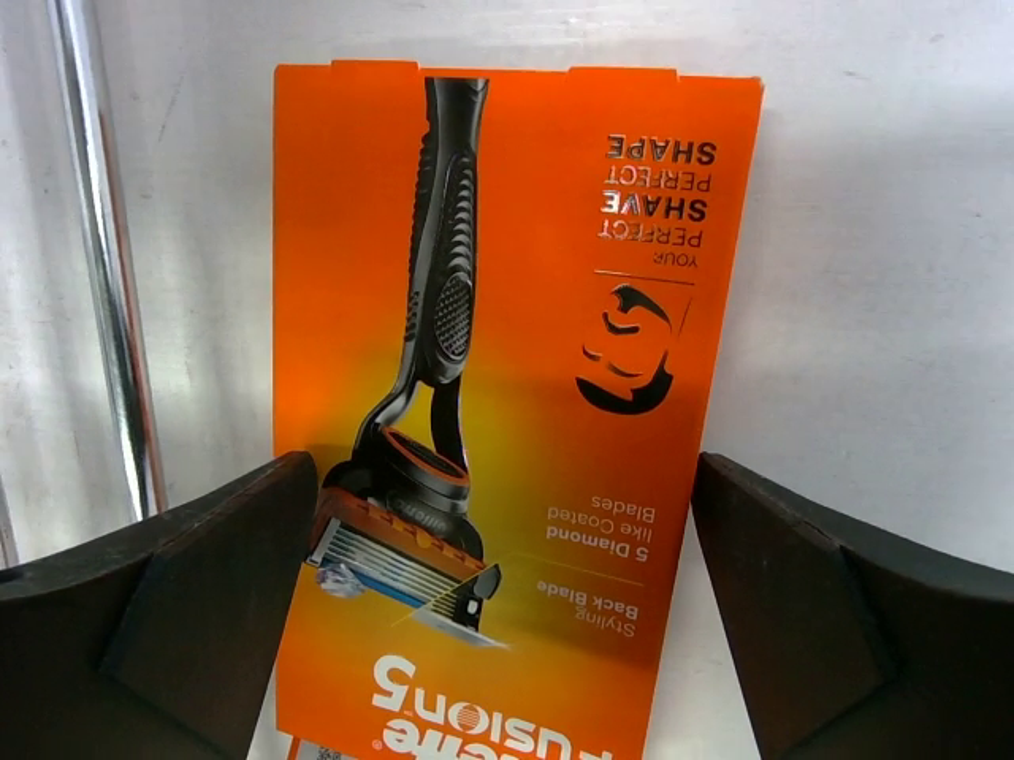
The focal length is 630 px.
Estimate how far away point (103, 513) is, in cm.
20.2
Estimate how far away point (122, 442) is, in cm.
19.3
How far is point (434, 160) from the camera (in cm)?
12.7
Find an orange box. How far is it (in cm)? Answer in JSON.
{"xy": [504, 244], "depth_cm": 12.7}
